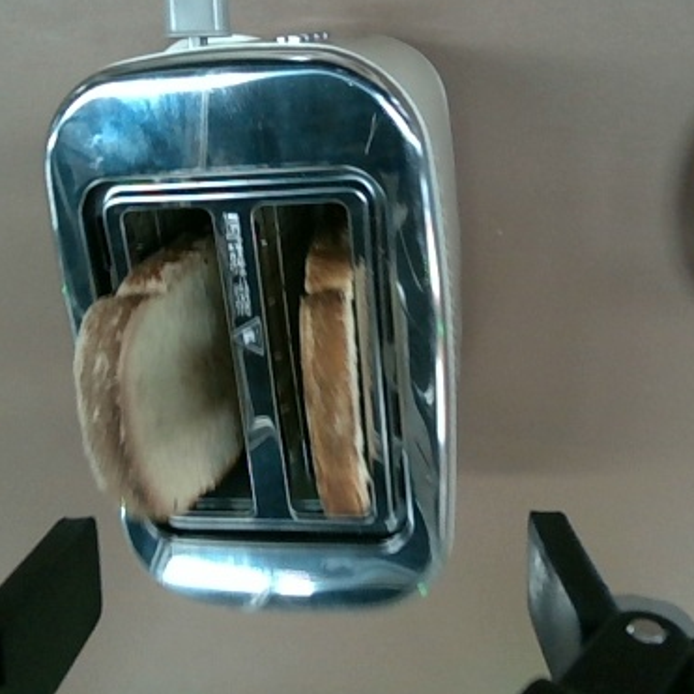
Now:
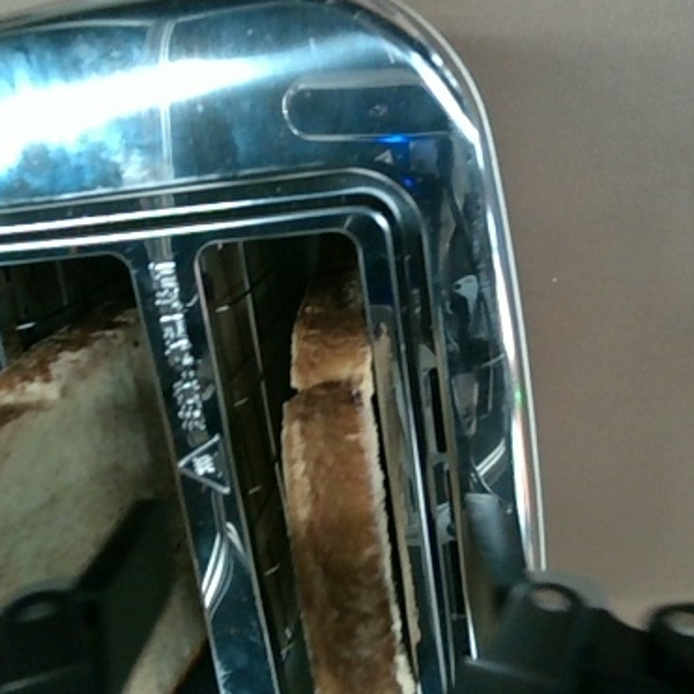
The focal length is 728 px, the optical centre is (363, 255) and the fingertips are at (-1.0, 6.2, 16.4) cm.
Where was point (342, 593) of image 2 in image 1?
[328, 399]
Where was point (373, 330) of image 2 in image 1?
[354, 260]
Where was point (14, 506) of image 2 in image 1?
[144, 349]
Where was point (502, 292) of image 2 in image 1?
[431, 243]
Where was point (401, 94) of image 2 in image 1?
[376, 123]
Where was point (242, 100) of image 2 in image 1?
[285, 123]
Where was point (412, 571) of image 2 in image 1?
[371, 404]
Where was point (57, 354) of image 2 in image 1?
[161, 265]
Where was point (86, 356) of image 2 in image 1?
[180, 267]
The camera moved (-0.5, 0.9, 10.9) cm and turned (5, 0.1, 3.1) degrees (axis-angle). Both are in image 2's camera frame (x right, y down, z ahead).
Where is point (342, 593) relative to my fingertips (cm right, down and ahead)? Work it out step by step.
Match in image 1: (328, 399)
Lens distortion: small
Corrected for the turn = (328, 399) rotated by (-5, -0.1, -3.1) degrees = (336, 468)
Parallax in y = 468 - 593 = -125 px
Pixels from centre = 468 - 255 = 213 px
Depth = (focal length × move down - pixels from centre × move ahead) / parallax = (728 × 0.9 - 213 × 10.9) / (-125) = (655.2 - 2321.7) / (-125) = -1666.5 / (-125) = 13.3 cm
Right of the camera = (x - centre x) × depth / focal length = (342 - 363) × 13.3 / 728 = -0.4 cm
Down from the camera = (y - centre y) × depth / focal length = (593 - 255) × 13.3 / 728 = 6.2 cm
From the fingertips = (right, down, depth) - fingertips = (-0.4, 6.2, 13.3) - (-1.0, 6.2, 16.4) = (0.6, 0.0, -3.1) cm
Is that point where the fingertips would close? maybe
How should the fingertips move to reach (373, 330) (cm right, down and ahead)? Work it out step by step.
Match in image 1: (354, 260)
Lens distortion: small
Corrected for the turn = (354, 260) rotated by (-5, -0.1, -3.1) degrees = (355, 324)
Parallax in x = 355 - 373 = -18 px
Pixels from centre = 355 - 363 = -8 px
Depth = (focal length × move right - pixels from centre × move ahead) / parallax = (728 × (-0.5) - (-8) × 10.9) / (-18) = (-364 - (-87.2)) / (-18) = -276.8 / (-18) = 15.4 cm
Right of the camera = (x - centre x) × depth / focal length = (373 - 363) × 15.4 / 728 = 0.2 cm
Down from the camera = (y - centre y) × depth / focal length = (330 - 255) × 15.4 / 728 = 1.6 cm
From the fingertips = (right, down, depth) - fingertips = (0.2, 1.6, 15.4) - (-1.0, 6.2, 16.4) = (1.2, -4.6, -1.0) cm
Is that point where the fingertips would close? no
